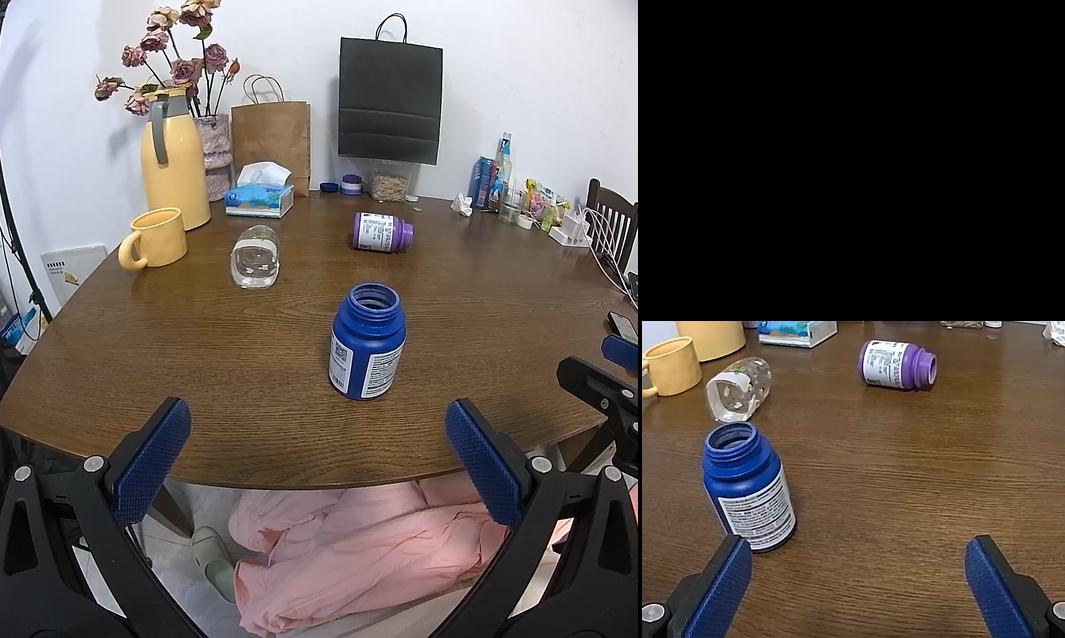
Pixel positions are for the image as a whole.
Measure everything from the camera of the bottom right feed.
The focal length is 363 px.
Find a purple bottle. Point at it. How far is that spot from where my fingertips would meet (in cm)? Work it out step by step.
Where the fingertips would meet: at (861, 543), depth ≈ 12.9 cm
Purple bottle: at (896, 366), depth ≈ 46.2 cm
Forward = object depth - fingertip depth = 46.2 - 12.9 = 33.3 cm
Right of the fingertips ≈ 4.9 cm
Down from the fingertips ≈ -13.6 cm
Straight-line distance = √(forward² + right² + down²) = √(33.3² + 4.9² + (-13.6)²) = 36.3 cm
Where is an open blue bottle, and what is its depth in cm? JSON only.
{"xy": [749, 487], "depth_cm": 24.4}
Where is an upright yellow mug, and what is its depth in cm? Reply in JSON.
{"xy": [668, 368], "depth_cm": 53.1}
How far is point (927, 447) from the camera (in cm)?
38.6
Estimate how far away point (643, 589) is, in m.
0.249
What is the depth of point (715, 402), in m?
0.450
